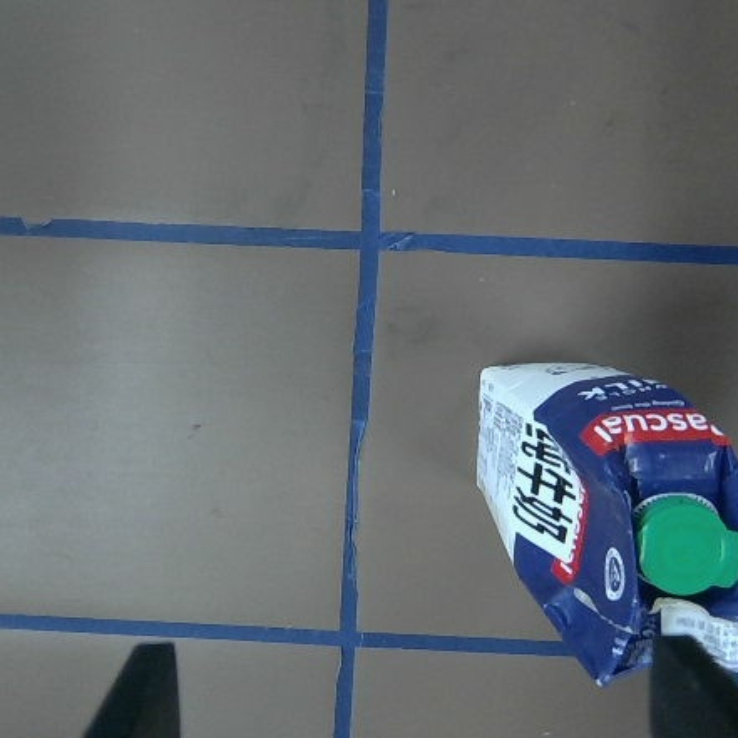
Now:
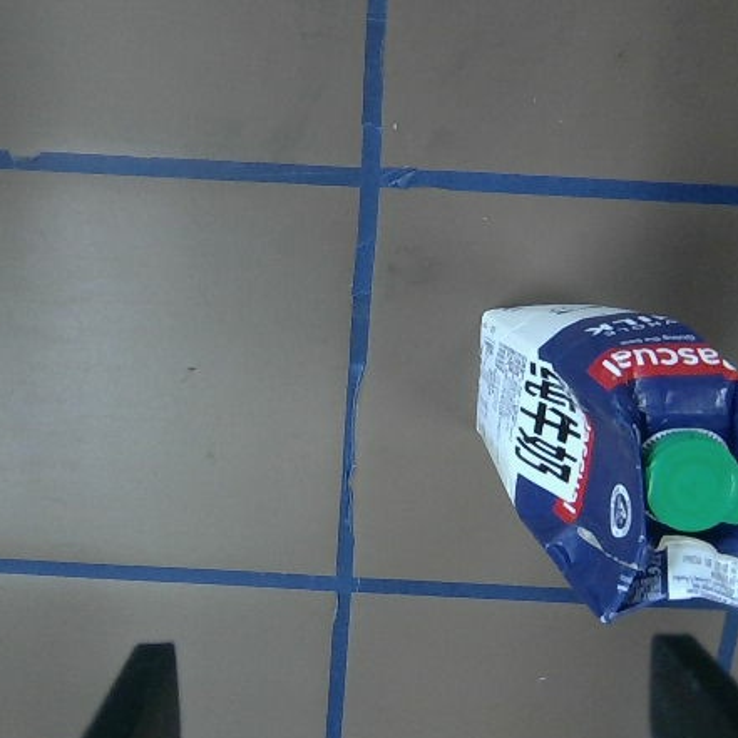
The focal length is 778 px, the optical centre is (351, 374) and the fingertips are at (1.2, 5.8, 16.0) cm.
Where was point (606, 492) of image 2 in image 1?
[601, 555]
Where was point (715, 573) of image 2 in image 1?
[708, 635]
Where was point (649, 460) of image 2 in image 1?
[640, 524]
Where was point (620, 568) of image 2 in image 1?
[614, 631]
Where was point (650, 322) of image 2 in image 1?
[640, 386]
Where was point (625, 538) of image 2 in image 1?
[619, 601]
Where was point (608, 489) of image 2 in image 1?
[602, 552]
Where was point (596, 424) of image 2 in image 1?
[589, 488]
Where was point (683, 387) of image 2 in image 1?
[672, 452]
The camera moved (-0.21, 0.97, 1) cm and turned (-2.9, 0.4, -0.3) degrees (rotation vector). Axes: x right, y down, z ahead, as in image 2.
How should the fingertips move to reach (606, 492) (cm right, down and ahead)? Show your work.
In image 1: (601, 555)
Lens distortion: small
Without the rotation = (601, 555) rotated by (2.9, -0.4, 0.3) degrees = (592, 515)
Parallax in y = 515 − 492 = 23 px
Pixels from centre = 515 − 374 = 141 px
Depth = (focal length × move down − pixels from centre × move ahead) ÷ parallax = (778 × 0.97 − 141 × 1) ÷ 23 = (754.66 − 141) ÷ 23 = 613.66 ÷ 23 = 26.7 cm
Right of the camera = (x − centre x) × depth ÷ focal length = (606 − 351) × 26.7 ÷ 778 = 8.8 cm
Down from the camera = (y − centre y) × depth ÷ focal length = (492 − 374) × 26.7 ÷ 778 = 4.0 cm
From the fingertips = (right, down, depth) − fingertips = (8.8, 4.0, 26.7) − (1.2, 5.8, 16.0) = (7.6, -1.8, 10.7) cm
Would closing now pinch that exact spot? no
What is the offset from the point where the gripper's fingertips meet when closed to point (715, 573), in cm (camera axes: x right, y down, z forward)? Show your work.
In image 1: (708, 635)
Lens distortion: small
Without the rotation = (708, 635) rotated by (2.9, -0.4, 0.3) degrees = (695, 593)
Parallax in x = 695 − 715 = -20 px
Pixels from centre = 695 − 351 = 344 px
Depth = (focal length × move right − pixels from centre × move ahead) ÷ parallax = (778 × (-0.21) − 344 × 1) ÷ (-20) = (-163.38 − 344) ÷ (-20) = -507.38 ÷ (-20) = 25.4 cm
Right of the camera = (x − centre x) × depth ÷ focal length = (715 − 351) × 25.4 ÷ 778 = 11.9 cm
Down from the camera = (y − centre y) × depth ÷ focal length = (573 − 374) × 25.4 ÷ 778 = 6.5 cm
From the fingertips = (right, down, depth) − fingertips = (11.9, 6.5, 25.4) − (1.2, 5.8, 16.0) = (10.7, 0.7, 9.4) cm
Would closing now pinch that exact spot? no
